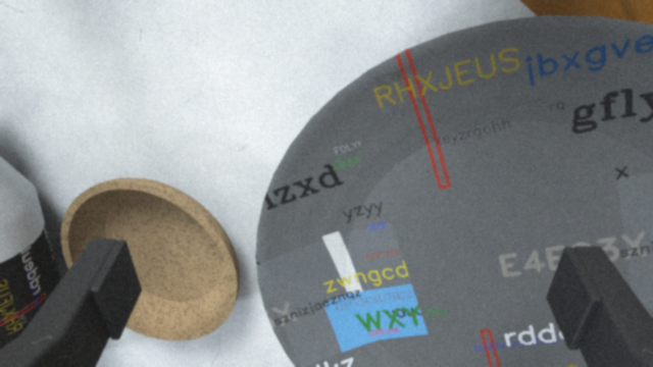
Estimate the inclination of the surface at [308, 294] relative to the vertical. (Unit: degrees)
70
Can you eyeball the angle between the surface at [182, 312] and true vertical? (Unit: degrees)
46
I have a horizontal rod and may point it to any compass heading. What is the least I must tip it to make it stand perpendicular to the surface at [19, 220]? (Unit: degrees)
3
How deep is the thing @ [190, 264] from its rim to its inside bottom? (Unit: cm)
1.3
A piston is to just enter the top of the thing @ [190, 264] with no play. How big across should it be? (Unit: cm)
7.1
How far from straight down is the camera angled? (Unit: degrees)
29
